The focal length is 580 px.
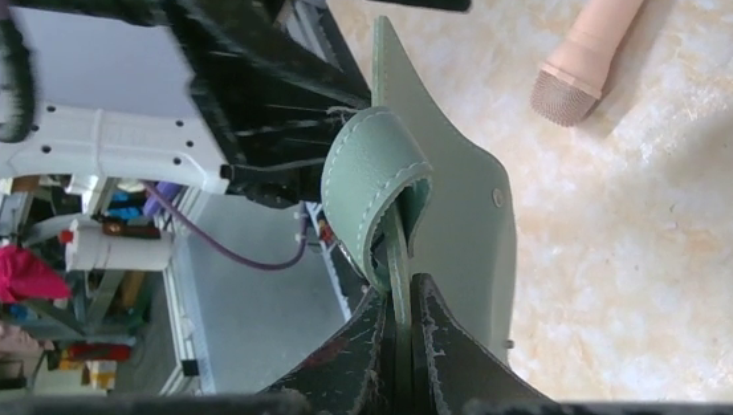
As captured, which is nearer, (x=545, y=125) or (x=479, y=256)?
(x=479, y=256)

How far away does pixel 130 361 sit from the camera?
3894 mm

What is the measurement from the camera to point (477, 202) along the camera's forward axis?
18.9cm

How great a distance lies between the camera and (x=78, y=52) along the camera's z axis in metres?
0.777

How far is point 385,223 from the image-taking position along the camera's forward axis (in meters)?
0.127

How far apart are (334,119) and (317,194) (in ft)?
1.292

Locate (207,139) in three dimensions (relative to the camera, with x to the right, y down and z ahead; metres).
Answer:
(-0.143, -0.062, 0.539)

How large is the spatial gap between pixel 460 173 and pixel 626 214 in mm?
249

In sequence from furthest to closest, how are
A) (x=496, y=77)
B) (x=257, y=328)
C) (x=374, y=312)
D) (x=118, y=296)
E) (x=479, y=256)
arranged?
1. (x=118, y=296)
2. (x=257, y=328)
3. (x=496, y=77)
4. (x=479, y=256)
5. (x=374, y=312)

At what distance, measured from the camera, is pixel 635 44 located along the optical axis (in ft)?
1.275

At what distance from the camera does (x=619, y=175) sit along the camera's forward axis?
0.388m

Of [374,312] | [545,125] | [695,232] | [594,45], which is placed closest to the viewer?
[374,312]

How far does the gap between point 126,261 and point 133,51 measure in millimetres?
425

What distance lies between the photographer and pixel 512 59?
0.483 m

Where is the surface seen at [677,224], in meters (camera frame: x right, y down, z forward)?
(0.201, 0.011, 0.351)

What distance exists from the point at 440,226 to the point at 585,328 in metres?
0.278

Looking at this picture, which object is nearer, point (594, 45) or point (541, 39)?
point (594, 45)

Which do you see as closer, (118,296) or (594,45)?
(594,45)

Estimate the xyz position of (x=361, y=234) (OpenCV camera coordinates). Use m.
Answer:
(-0.001, 0.005, 0.120)

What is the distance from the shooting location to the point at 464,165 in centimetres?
18.5

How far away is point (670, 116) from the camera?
36.3cm

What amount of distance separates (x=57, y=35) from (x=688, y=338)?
77.6 cm

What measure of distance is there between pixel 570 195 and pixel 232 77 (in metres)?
0.289
